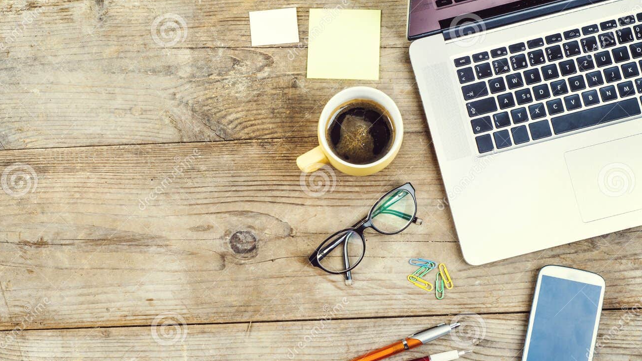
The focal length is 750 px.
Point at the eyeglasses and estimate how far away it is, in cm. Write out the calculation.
Position in the image: (354, 238)
Edges: (319, 268), (414, 195)
Apparent size = √((414 - 319)² + (268 - 195)²) = 120 px
Actual size ≈ 12.9 cm
Distance from the camera = focal length · actual size / apparent size = 750 · 12.9 / 120 = 80.6 cm
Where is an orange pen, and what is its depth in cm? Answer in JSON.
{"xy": [399, 346], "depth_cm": 80.1}
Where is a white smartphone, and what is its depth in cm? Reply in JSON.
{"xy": [562, 332], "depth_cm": 79.0}
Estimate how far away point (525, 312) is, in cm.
80.5
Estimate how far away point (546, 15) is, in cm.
78.7
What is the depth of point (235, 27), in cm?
83.7
